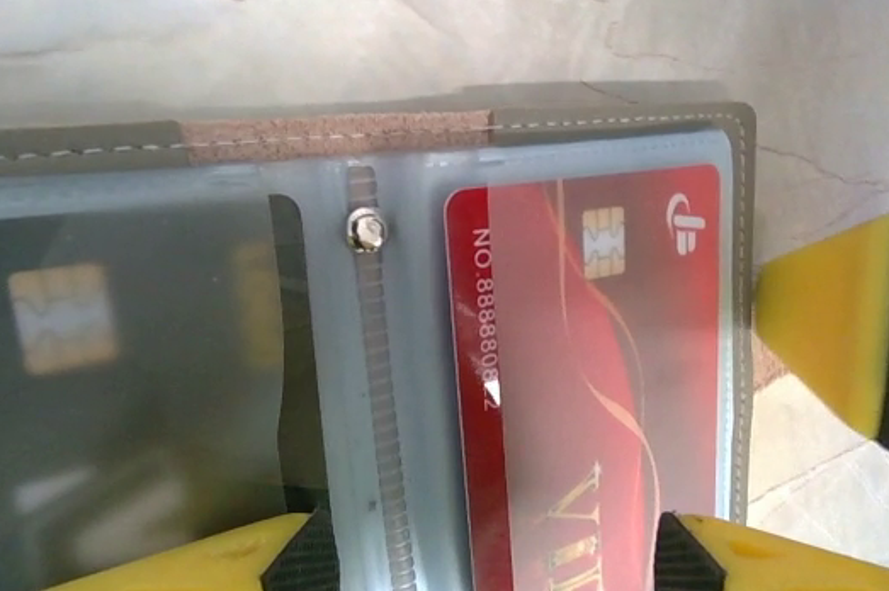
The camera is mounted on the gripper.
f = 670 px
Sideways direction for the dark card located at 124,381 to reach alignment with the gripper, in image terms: right.
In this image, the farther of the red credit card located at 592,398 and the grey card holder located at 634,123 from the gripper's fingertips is the grey card holder.
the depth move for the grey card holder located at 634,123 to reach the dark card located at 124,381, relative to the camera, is closer
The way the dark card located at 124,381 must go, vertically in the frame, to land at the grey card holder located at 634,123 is up.
